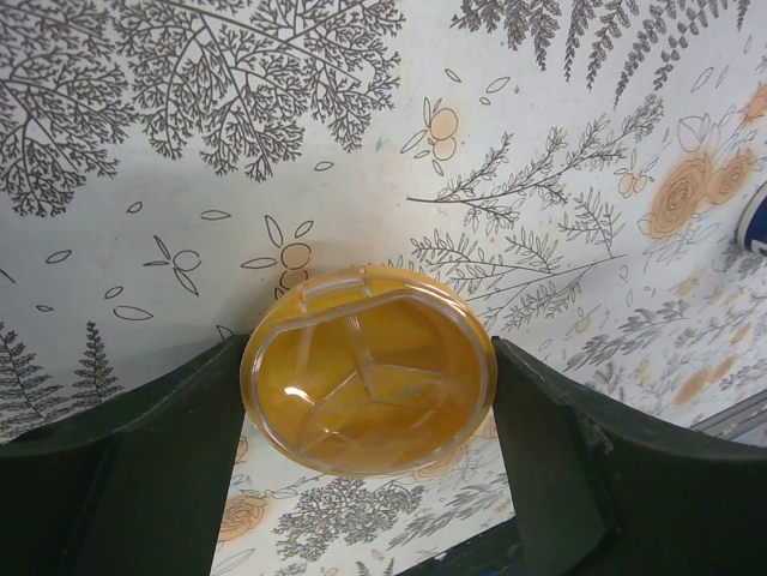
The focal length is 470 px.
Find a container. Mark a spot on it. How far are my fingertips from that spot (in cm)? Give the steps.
Where the fingertips would meet: pixel (369, 349), depth ~ 14.9 cm
Container: pixel (368, 371), depth ~ 14.4 cm
Forward = object depth - fingertip depth = 14.4 - 14.9 = -0.5 cm
Right of the fingertips ~ 0.0 cm
Down from the fingertips ~ 0.6 cm
Total distance = sqrt(forward**2 + right**2 + down**2) = sqrt((-0.5)**2 + 0.0**2 + 0.6**2) = 0.8 cm
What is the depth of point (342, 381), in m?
0.143
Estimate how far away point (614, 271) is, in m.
0.233
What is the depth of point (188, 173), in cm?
11.7
